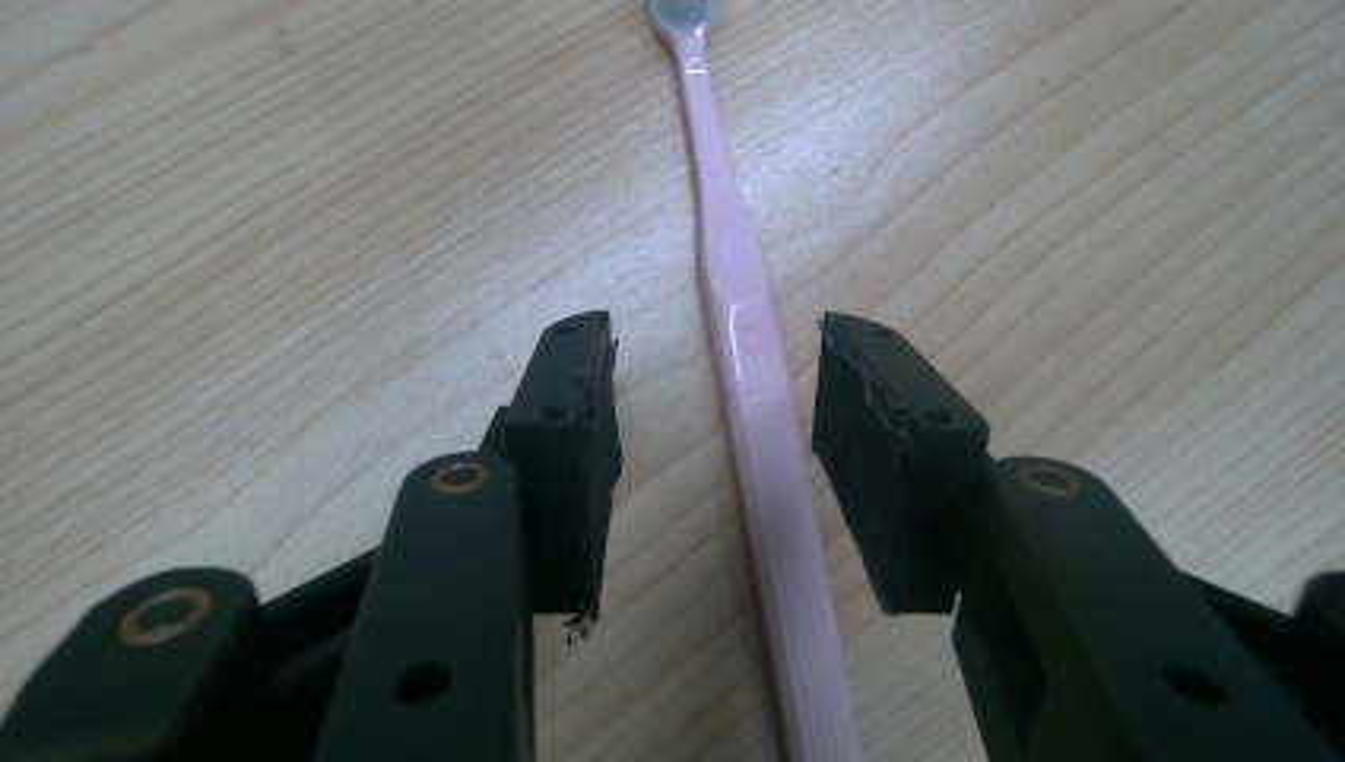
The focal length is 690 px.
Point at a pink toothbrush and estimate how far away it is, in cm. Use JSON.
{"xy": [772, 484], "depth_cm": 12.7}
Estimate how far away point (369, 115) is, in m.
0.13
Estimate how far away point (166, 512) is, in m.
0.12
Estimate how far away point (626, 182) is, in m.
0.14
